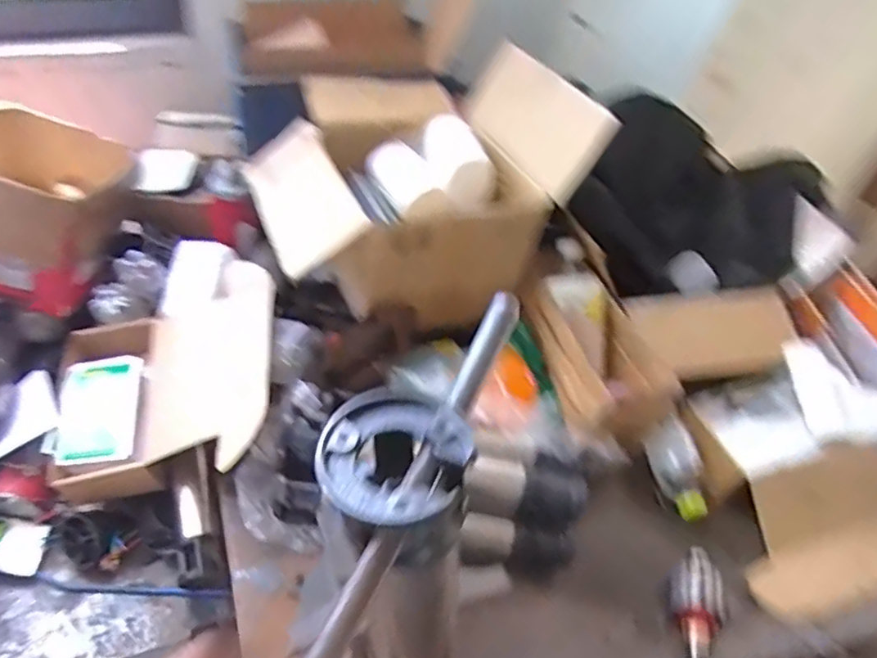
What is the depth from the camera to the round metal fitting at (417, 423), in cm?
30.6
